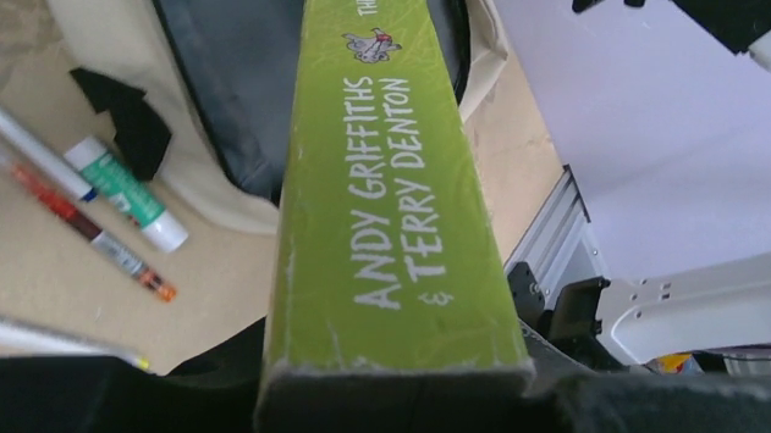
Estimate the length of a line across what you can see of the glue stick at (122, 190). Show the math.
True size: about 7.9 cm
Edges: (77, 145), (178, 246)
Apparent size = sqrt((178 - 77)^2 + (246 - 145)^2) = 143 px
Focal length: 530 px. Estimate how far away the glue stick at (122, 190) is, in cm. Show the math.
Depth = focal length * true size / apparent size = 530 * 7.9 / 143 = 29.3 cm
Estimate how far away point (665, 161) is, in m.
0.708
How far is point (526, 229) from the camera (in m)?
0.679
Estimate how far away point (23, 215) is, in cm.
27.8
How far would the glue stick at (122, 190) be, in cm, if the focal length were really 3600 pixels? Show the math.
Depth = focal length * true size / apparent size = 3600 * 7.9 / 143 = 198.9 cm
